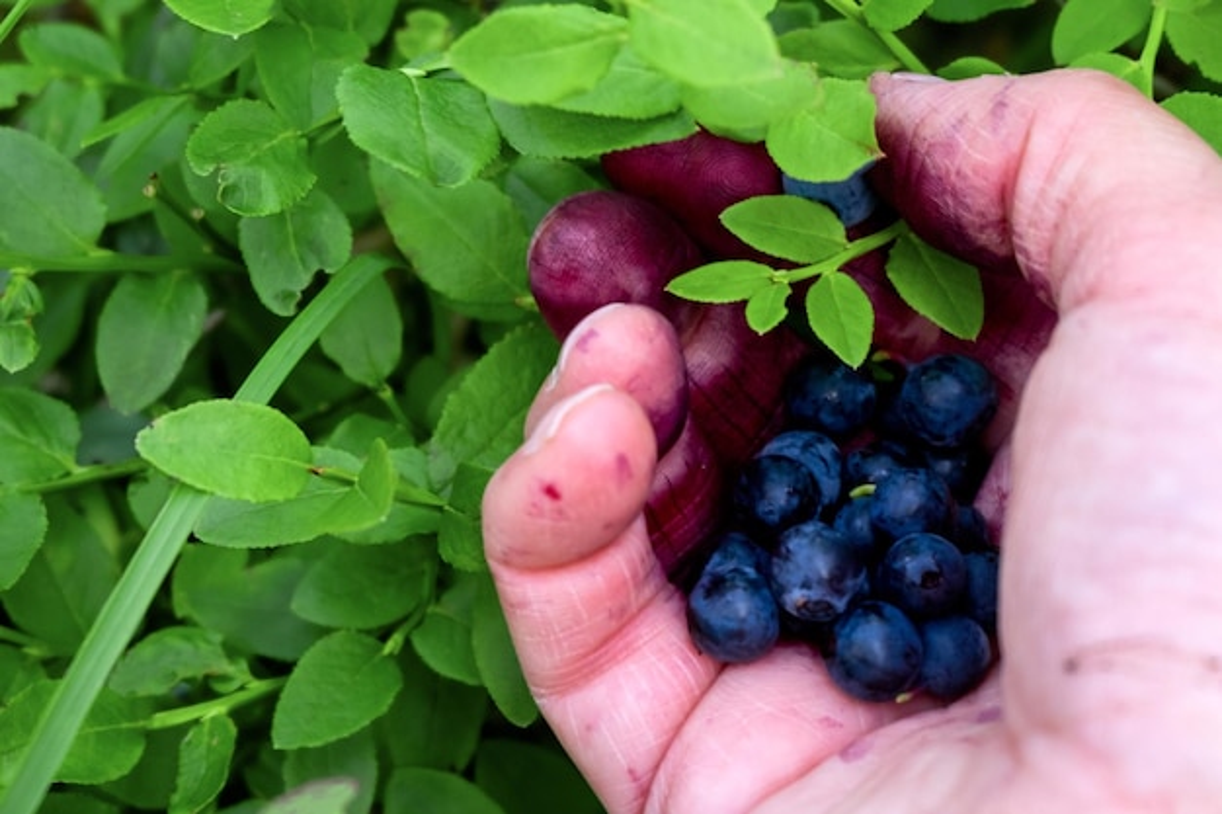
Q1. From the camera, how far is the small green leaf at (x=582, y=131)? Roughly is fine. Tell me briefly.
A1. The depth is 7 inches.

Q2. Find the depth of the pile of blueberry at (x=863, y=529). Roughly is fine. Tell me briefly.
A2. That's 8 inches.

Q3. In this picture, how far from the camera is the blueberry at (x=733, y=604)? Roughly is fine. Tell me briefly.
A3. Maybe 8 inches.

